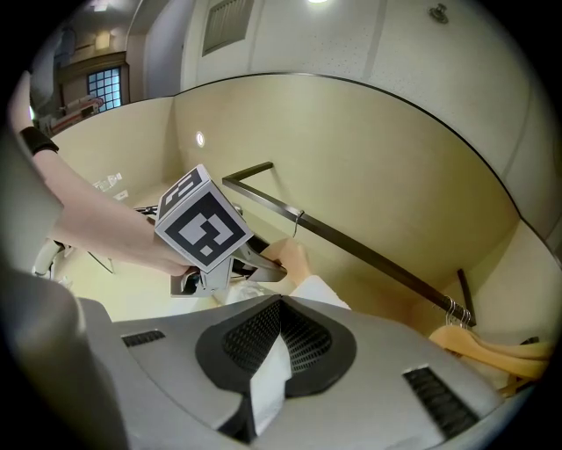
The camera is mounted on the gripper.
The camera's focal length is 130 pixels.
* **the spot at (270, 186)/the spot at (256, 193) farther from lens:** The spot at (270, 186).
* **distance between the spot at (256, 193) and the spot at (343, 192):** 25.1 centimetres.
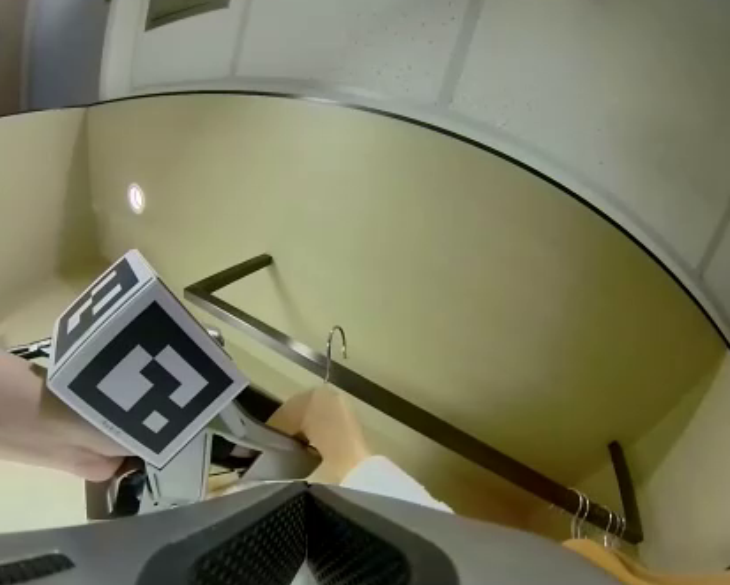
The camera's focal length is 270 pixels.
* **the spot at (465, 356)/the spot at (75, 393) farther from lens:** The spot at (465, 356).
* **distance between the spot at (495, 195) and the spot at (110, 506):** 50.2 centimetres.
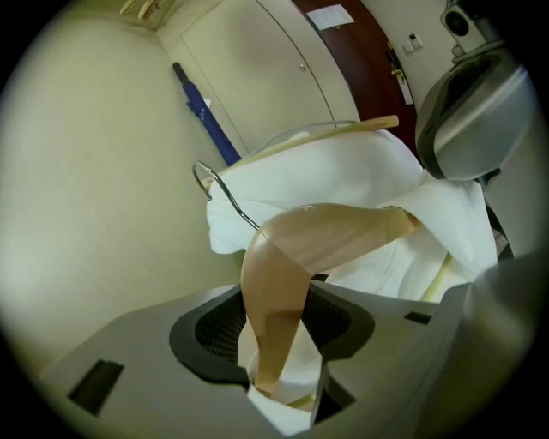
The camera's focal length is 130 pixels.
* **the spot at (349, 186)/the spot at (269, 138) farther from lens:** The spot at (269, 138).
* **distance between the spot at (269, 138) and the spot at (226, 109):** 22.0 centimetres.
